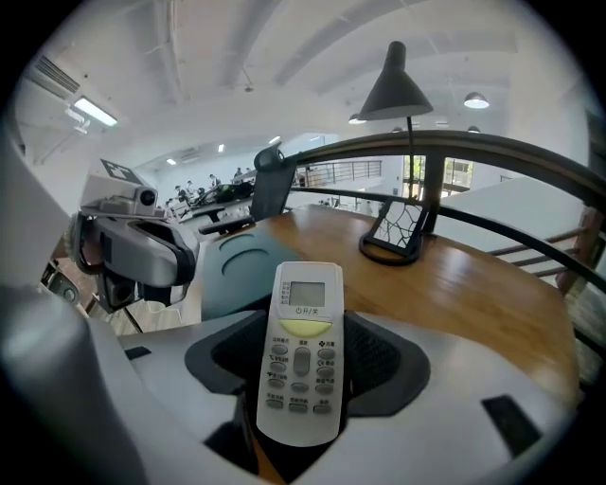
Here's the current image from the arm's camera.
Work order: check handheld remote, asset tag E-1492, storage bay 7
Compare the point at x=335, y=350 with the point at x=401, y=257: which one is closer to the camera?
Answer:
point at x=335, y=350
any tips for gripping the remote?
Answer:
Hold it by its side edges with light force so no buttons get pressed.
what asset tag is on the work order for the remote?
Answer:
The asset tag is E-1492.
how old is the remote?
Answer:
Can't tell from a photo.
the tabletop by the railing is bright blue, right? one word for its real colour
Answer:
Brown
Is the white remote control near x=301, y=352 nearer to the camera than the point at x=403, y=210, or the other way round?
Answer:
white remote control near x=301, y=352
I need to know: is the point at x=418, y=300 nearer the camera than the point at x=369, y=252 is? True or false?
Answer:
True.
